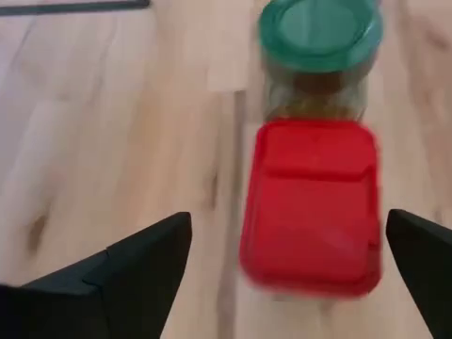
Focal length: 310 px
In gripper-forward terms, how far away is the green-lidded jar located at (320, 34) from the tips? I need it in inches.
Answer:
0.7 inches
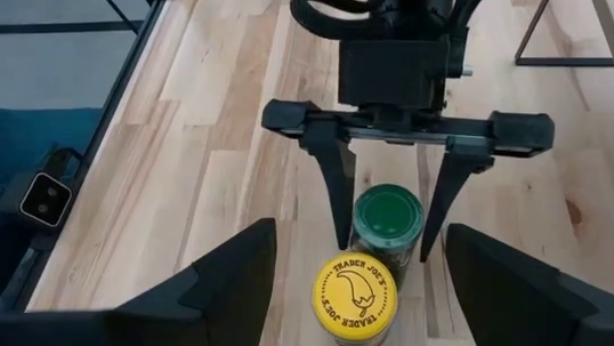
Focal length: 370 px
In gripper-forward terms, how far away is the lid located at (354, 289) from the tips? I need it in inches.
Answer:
3.1 inches
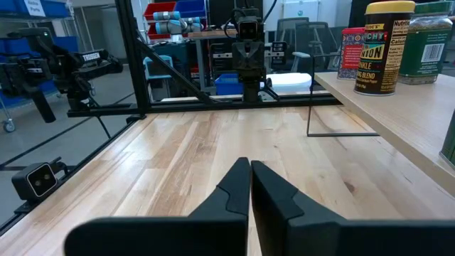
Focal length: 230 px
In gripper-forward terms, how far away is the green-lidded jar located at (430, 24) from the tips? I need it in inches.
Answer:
9.4 inches
